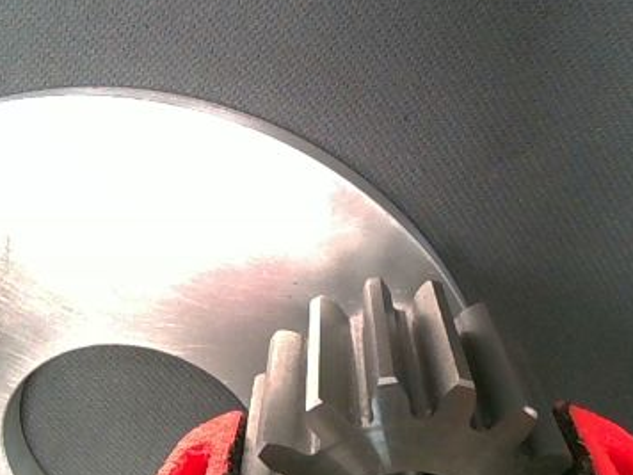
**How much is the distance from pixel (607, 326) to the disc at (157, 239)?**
79 mm

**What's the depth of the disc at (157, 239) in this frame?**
109 mm

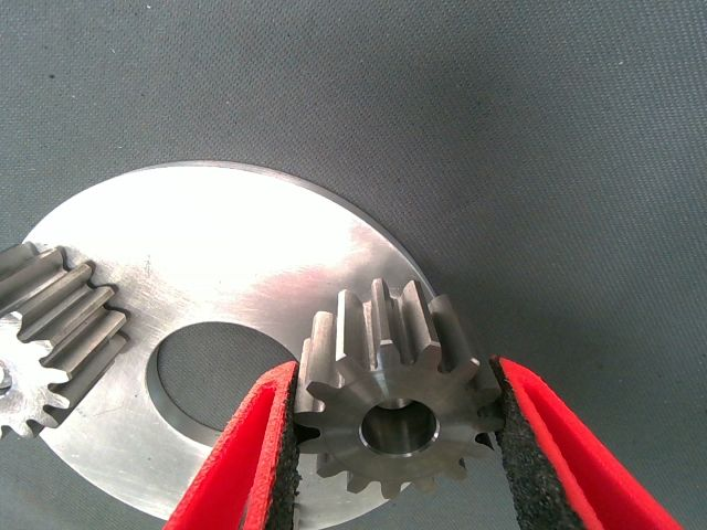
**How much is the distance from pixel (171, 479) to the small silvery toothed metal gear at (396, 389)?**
107 mm

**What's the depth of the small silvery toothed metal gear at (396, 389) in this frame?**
78 mm

